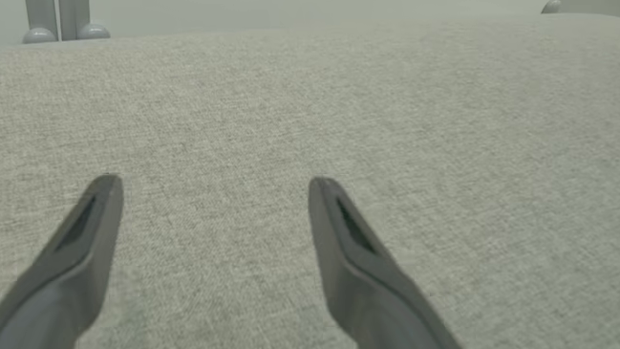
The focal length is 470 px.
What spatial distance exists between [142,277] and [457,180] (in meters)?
0.13

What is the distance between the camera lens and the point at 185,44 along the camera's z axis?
27.2 centimetres

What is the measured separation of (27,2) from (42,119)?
42.8cm

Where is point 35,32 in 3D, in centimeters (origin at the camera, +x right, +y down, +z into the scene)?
(-33.4, -17.7, 51.6)

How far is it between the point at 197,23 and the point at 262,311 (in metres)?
0.58

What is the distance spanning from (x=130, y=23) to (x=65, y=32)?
0.09 m

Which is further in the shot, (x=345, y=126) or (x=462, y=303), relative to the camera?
(x=345, y=126)

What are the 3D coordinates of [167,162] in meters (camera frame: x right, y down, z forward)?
(-0.054, -0.005, 0.173)

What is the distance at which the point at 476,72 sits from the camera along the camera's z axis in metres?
0.31

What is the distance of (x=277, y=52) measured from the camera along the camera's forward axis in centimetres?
28.7

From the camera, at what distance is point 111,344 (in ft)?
0.37

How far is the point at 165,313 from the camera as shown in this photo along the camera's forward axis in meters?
0.12

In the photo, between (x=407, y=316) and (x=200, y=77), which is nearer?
(x=407, y=316)

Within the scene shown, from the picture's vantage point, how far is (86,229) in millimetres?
81

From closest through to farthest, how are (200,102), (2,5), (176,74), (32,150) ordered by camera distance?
(32,150) < (200,102) < (176,74) < (2,5)

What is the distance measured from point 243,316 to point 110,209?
5.6cm

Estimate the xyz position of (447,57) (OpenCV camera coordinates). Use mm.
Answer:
(86, -75, 326)

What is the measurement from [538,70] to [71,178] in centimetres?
29.8

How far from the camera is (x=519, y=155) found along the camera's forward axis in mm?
234

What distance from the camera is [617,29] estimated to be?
465mm

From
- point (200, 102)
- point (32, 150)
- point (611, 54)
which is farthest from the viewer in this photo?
point (611, 54)

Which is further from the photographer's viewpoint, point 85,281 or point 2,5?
point 2,5

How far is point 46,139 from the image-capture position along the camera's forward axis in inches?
6.55
